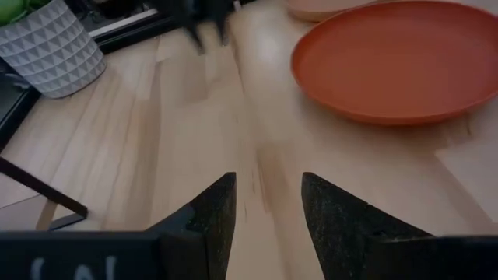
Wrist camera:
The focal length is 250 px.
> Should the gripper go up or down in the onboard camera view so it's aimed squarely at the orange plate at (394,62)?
In the picture, up.
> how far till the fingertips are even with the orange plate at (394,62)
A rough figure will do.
19 centimetres forward.
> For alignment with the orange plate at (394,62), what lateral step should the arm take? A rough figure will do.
15 centimetres to the right to line up with the orange plate at (394,62).
